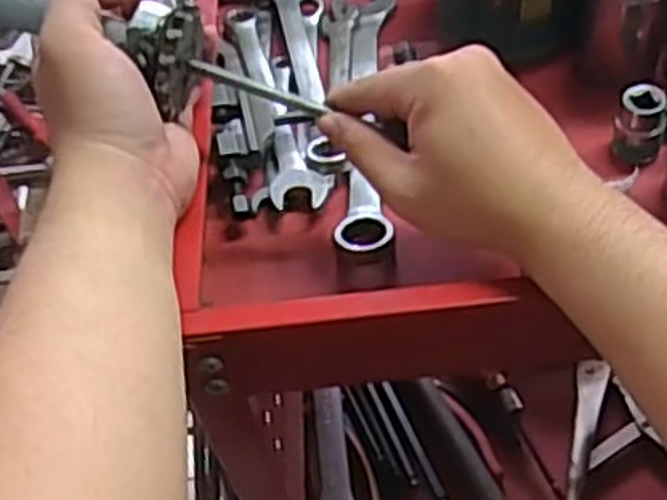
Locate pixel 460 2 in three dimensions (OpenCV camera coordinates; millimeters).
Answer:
(85, -162, 617)

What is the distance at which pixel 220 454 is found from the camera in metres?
0.520

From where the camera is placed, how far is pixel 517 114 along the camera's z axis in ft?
1.411

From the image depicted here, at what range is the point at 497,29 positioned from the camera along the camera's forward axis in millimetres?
611

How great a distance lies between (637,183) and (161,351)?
0.299 metres

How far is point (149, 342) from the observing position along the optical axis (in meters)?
0.380

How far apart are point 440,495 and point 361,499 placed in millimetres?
66

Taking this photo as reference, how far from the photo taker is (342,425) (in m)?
0.764

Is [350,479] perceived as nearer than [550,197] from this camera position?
No

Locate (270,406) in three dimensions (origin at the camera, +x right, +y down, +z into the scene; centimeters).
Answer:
(-4.7, 12.1, 72.2)

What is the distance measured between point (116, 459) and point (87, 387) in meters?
0.030

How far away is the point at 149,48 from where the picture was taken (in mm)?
476

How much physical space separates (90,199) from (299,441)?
37.0 cm

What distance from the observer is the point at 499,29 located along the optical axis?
610 mm

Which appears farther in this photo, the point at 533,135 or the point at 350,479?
the point at 350,479

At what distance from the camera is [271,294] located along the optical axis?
52.2 cm

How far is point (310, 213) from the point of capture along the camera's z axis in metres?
0.549

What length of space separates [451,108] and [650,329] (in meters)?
0.137

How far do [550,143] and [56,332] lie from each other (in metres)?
0.229

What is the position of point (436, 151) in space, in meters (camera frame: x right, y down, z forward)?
(0.048, -0.045, 0.427)
